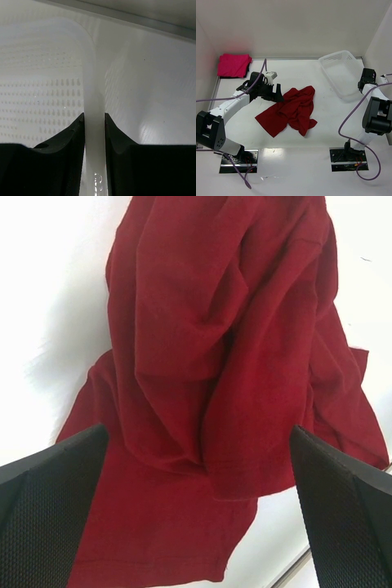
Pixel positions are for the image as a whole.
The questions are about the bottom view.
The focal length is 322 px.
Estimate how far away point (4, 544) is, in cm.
7.6
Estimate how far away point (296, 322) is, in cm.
22.6
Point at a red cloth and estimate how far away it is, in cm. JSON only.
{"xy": [226, 384], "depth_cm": 21.4}
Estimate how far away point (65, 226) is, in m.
0.218
